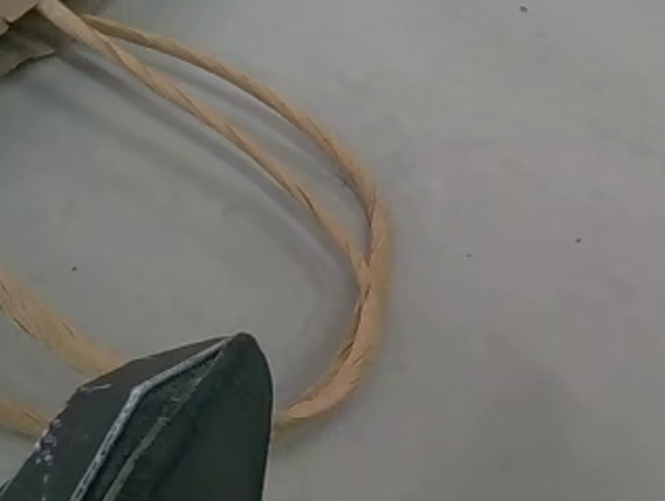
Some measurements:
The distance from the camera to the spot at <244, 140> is 16 centimeters.
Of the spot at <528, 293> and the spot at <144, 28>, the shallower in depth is the spot at <528, 293>.
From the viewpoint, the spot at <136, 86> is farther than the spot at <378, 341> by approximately 3 centimeters.
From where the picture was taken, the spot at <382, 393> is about 13 centimeters away.
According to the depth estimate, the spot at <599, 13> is 21 centimeters from the camera.
